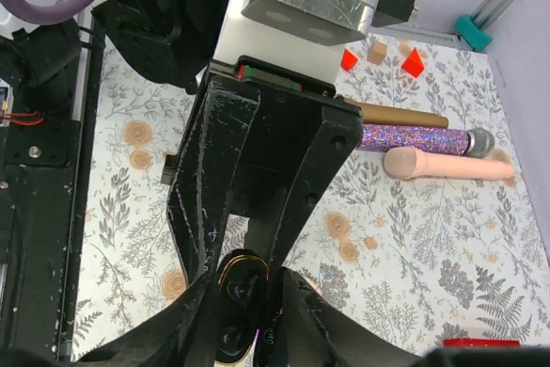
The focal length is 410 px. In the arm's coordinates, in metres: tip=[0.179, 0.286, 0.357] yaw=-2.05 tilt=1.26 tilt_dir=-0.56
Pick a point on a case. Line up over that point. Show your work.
Case: at (241, 283)
Going straight down, the gripper lands at: (234, 297)
Offset right in the picture ~ 0.003 m
Offset up in the picture ~ 0.007 m
Picture right, in the arm's axes = (cos(yaw), sin(yaw)) = (cos(-2.05), sin(-2.05)) = (-0.461, -0.887)
Picture up, in the arm's axes = (-sin(yaw), cos(yaw)) = (0.887, -0.461)
Move = offset right * picture right + offset up * picture up = 0.003 * (-0.461, -0.887) + 0.007 * (0.887, -0.461) = (0.005, -0.006) m
Target = tip + move = (0.179, 0.286) + (0.005, -0.006) = (0.184, 0.280) m
Length of the move = sqrt(0.005**2 + (-0.006)**2) = 0.008 m
Lined up before the move (within 0.02 m)? 0.008 < 0.02, so yes
